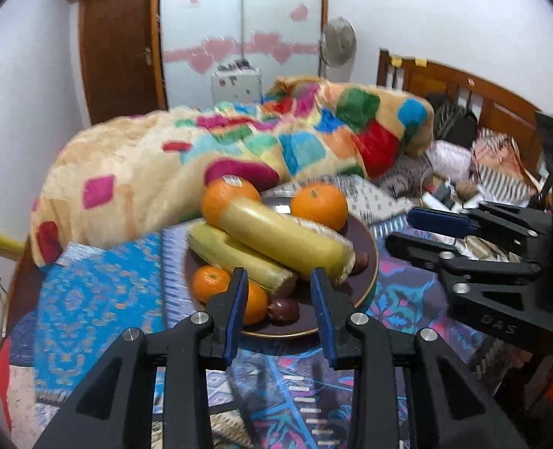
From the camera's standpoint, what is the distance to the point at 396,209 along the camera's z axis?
30.1 cm

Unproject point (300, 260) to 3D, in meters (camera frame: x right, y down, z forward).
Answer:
(0.018, 0.028, 0.179)

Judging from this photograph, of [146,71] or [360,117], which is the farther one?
[146,71]

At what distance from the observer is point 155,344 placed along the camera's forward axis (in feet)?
0.210

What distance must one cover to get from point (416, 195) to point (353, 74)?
1.493 meters

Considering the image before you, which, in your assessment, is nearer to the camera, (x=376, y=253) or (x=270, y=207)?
(x=376, y=253)

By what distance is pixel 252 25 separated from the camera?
1425 millimetres

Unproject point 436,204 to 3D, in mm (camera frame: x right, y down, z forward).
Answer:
(465, -53, 568)

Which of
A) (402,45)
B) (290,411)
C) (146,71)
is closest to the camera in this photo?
(290,411)

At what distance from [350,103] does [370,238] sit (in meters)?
0.589

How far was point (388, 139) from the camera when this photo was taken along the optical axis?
558mm

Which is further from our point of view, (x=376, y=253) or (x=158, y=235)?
(x=158, y=235)

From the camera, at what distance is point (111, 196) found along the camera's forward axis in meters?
0.411

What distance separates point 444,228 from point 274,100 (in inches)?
42.92

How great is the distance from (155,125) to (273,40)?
1.539 meters

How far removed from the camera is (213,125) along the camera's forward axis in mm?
817

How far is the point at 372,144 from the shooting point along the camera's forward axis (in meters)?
0.588

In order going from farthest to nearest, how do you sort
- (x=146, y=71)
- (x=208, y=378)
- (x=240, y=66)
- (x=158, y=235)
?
(x=146, y=71) → (x=240, y=66) → (x=158, y=235) → (x=208, y=378)

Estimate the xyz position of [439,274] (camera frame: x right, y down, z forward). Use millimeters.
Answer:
(92, 29, 107)

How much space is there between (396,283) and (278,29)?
217.6 centimetres

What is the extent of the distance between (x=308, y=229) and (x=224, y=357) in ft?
0.453

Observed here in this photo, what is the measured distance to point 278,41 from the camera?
1.590 metres

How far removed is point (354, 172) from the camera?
1.838ft
